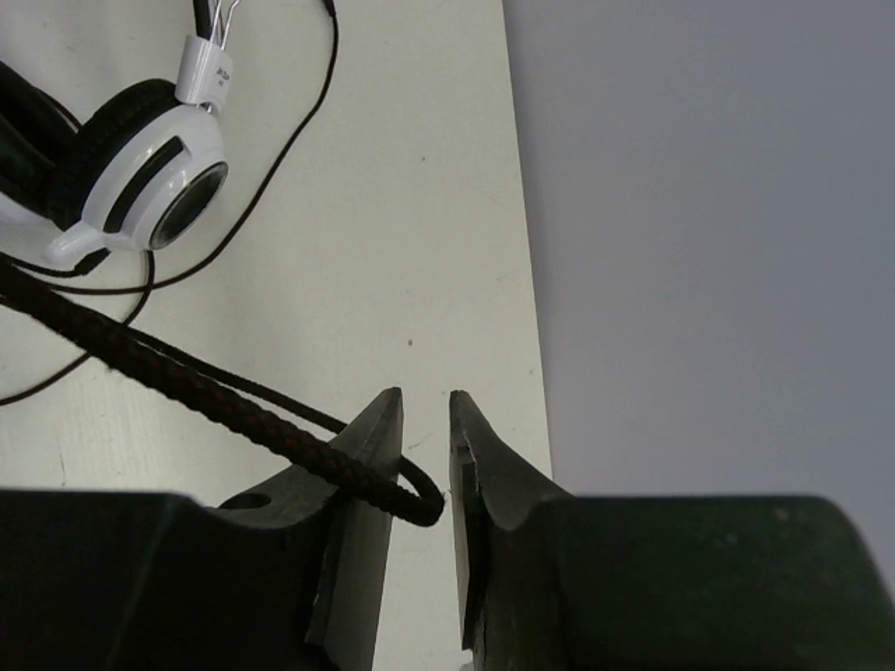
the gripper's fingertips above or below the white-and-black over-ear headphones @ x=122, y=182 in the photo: below
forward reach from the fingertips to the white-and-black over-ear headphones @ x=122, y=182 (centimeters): 15.4
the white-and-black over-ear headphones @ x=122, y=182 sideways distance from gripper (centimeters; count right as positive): -16.0
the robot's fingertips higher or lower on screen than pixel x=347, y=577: higher
